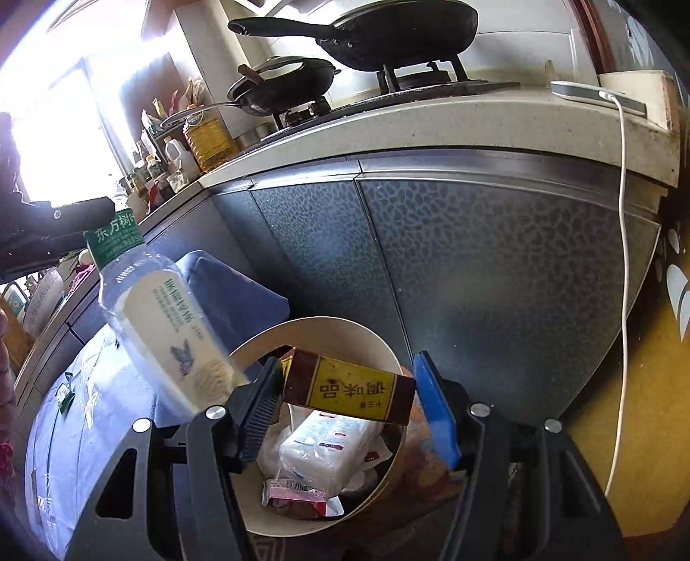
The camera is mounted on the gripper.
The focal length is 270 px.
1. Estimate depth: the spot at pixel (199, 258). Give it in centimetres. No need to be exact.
about 43 cm
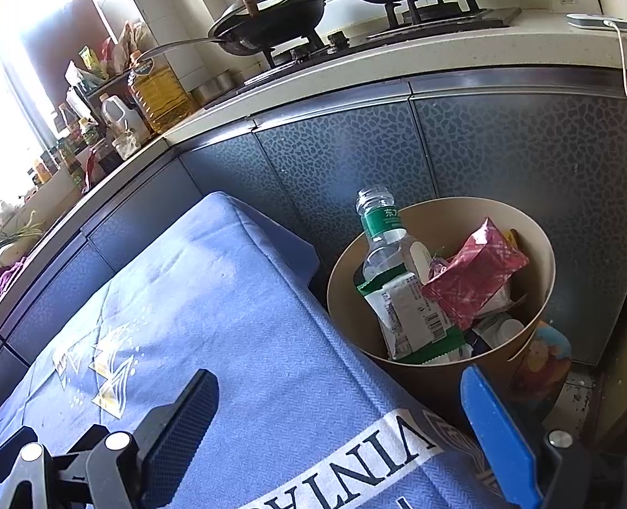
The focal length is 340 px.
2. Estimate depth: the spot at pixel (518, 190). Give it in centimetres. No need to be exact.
about 44 cm
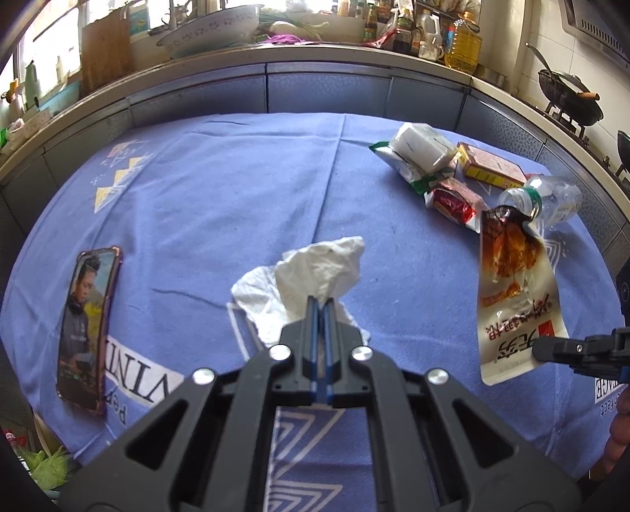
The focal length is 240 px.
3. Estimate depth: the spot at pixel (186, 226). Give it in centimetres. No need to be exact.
about 21 cm
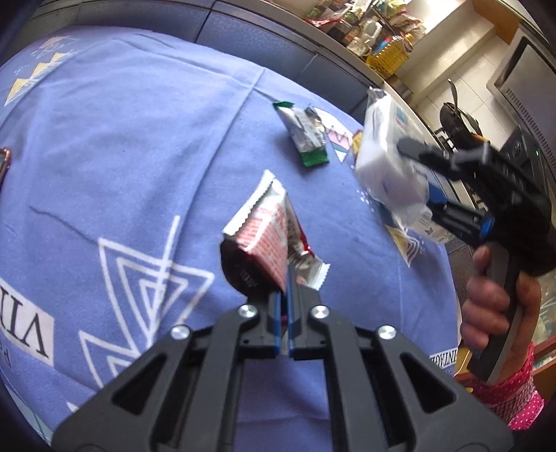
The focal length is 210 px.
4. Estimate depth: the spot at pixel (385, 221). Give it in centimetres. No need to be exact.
about 28 cm
